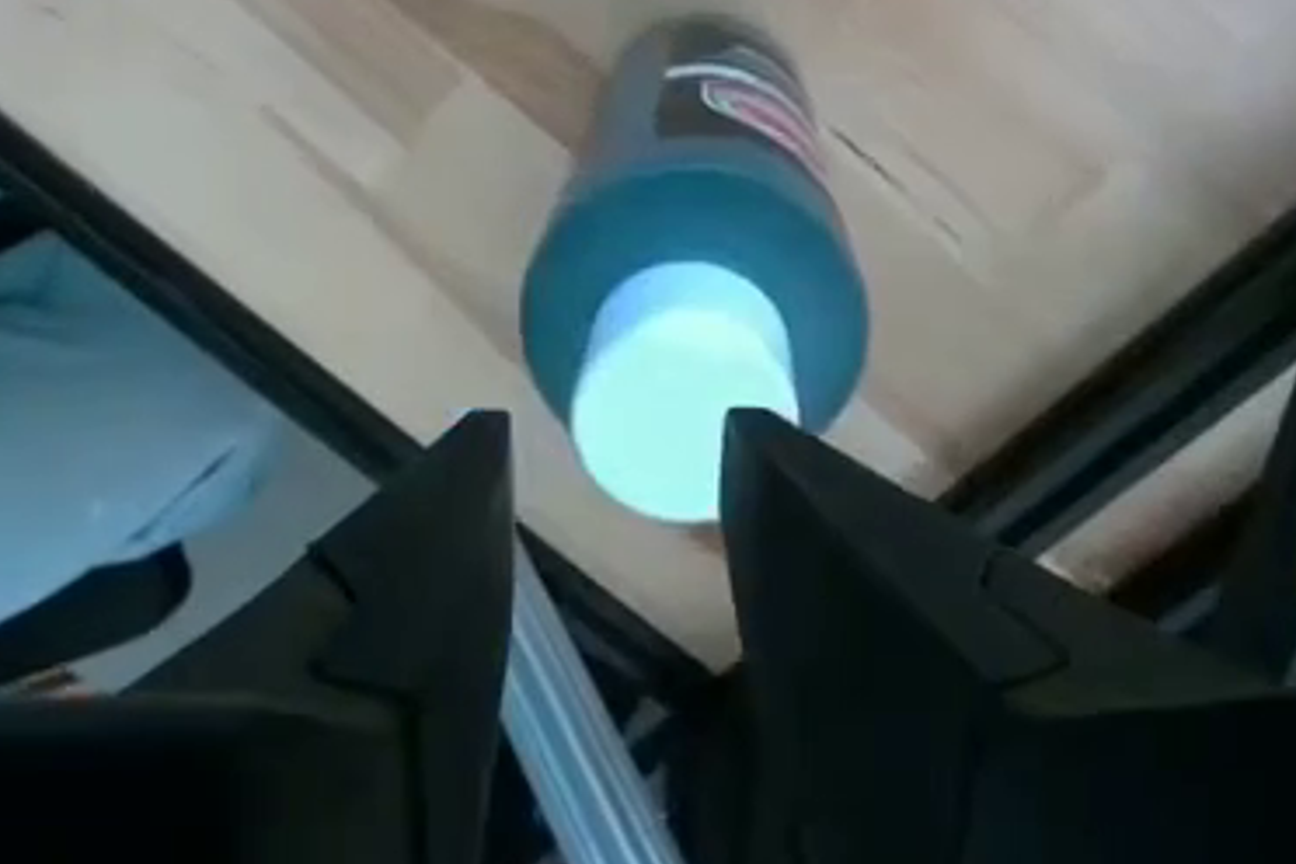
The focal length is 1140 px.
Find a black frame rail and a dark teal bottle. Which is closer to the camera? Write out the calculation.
Black frame rail: pixel (1238, 318), depth ≈ 26.5 cm
Dark teal bottle: pixel (698, 256), depth ≈ 14.9 cm
Depths: 14.9 < 26.5
Answer: dark teal bottle
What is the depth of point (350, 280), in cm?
31.7
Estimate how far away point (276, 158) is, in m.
0.31
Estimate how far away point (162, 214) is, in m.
0.32
